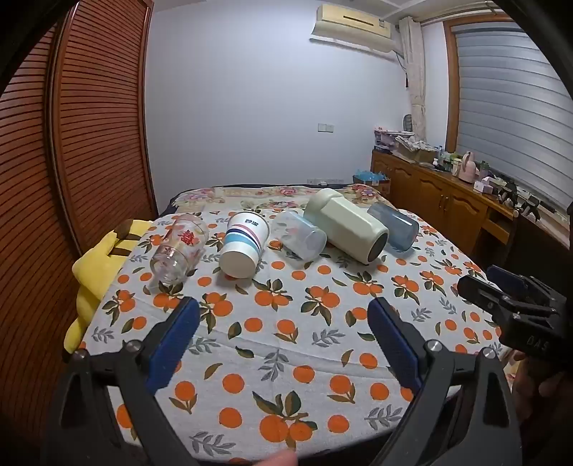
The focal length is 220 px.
Q: What is the depth value of the cream flask at pixel (345, 224) (centimetres)? A rough figure will do. Just the number.
A: 33
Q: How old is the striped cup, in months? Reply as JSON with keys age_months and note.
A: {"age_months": null, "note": "can't tell age from a photo"}
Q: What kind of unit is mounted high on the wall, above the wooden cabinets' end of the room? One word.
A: Aircon
Q: Who's farther from the camera here, the striped paper cup at pixel (243, 243) or the orange-print cloth at pixel (286, 344)?
A: striped paper cup
Q: What depth would a depth sensor at the camera report for the blue-grey tumbler at pixel (394, 224) (centimetres)? A rough figure will do. Just the number.
A: 37
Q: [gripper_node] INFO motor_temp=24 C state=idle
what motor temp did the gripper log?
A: 24 C
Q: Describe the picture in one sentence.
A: A dark gripper reaches toward several cups and cylindrical containers lying or standing on an orange-patterned cloth, in a room with wooden cabinets and a blind-covered window.
